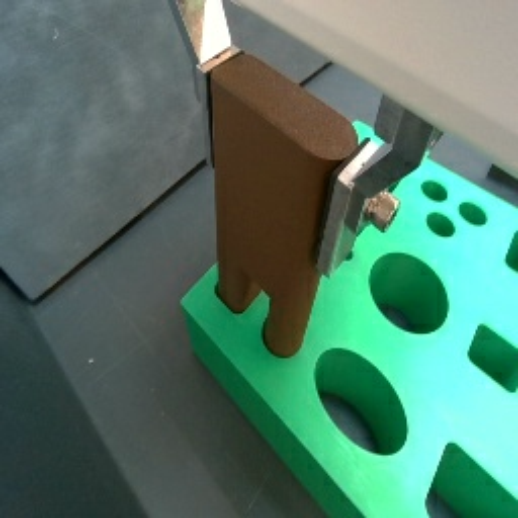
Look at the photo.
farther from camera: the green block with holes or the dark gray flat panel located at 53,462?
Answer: The green block with holes.
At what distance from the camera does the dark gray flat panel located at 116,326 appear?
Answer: ~0.265 meters.
